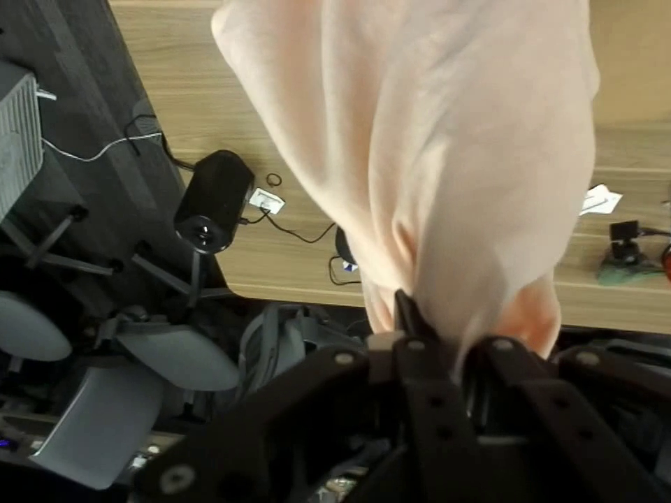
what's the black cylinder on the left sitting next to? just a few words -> a small black ring and a white tag
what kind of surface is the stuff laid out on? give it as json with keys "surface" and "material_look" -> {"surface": "table", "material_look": "light wood"}
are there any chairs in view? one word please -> yes
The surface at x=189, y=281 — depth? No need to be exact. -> 2.68 m
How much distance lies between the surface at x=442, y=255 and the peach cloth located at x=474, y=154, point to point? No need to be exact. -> 0.03 m
